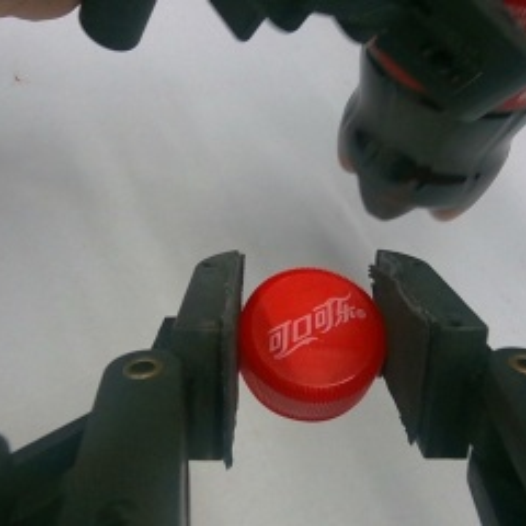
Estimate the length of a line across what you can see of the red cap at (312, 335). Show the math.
Real span ≈ 3.1 cm
Edges: (312, 268), (312, 419)
Span in pixels = 419 - 268 = 151 px
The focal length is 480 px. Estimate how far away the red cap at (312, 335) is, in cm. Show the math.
Distance from the camera = focal length · real span / span in pixels = 480 · 3.1 / 151 = 9.9 cm
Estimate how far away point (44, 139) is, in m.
0.29
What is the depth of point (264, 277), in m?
0.25
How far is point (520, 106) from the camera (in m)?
0.13
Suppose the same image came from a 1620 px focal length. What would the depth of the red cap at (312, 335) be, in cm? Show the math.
Distance from the camera = focal length · real span / span in pixels = 1620 · 3.1 / 151 = 33.3 cm
